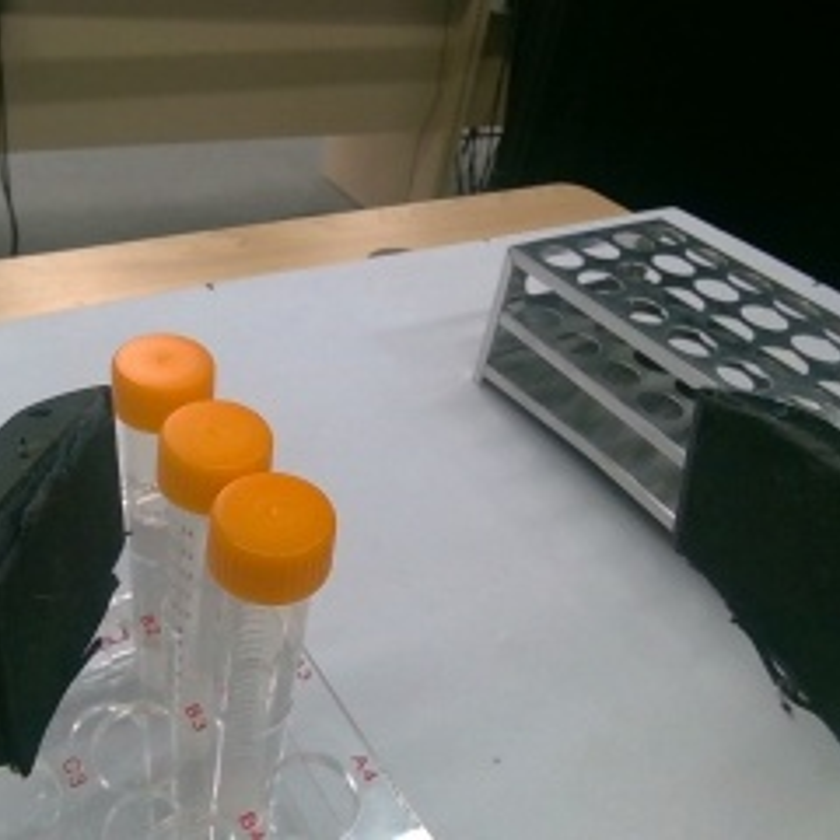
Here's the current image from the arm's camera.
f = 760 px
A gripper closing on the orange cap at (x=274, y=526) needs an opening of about 1.9 cm.
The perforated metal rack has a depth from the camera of 30.4 cm.
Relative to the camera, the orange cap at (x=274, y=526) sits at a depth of 12.1 cm.
